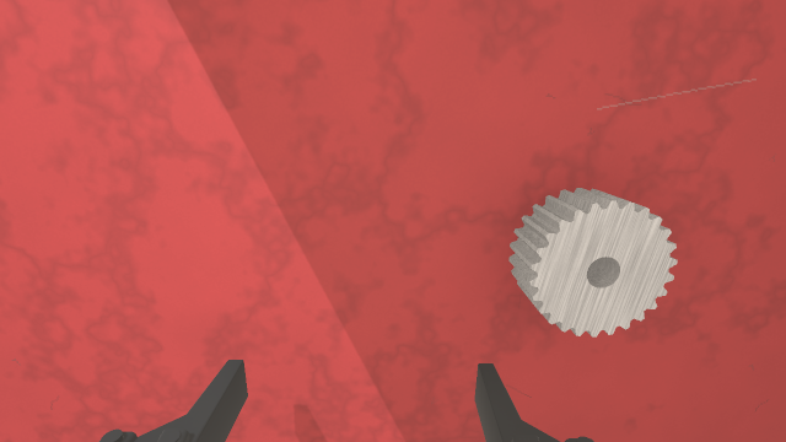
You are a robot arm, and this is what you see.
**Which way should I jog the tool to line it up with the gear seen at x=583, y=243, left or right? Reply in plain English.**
For alignment with the gear seen at x=583, y=243, the direction of travel is right.

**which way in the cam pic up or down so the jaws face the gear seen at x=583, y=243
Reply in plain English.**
To point right at the gear seen at x=583, y=243, the image-frame shift for the gripper is up.

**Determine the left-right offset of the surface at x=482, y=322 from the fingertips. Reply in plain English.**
To be in line with the surface at x=482, y=322, the fingertips should slide 0.047 metres right.

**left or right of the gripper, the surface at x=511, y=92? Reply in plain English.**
Relative to my fingers, the surface at x=511, y=92 is on my right.

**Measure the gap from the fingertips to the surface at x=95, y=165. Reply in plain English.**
Measured from the fingertips, the surface at x=95, y=165 is 0.120 metres away.

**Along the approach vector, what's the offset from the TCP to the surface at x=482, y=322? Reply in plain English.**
The approach-axis offset between the TCP and the surface at x=482, y=322 is 0.023 metres.

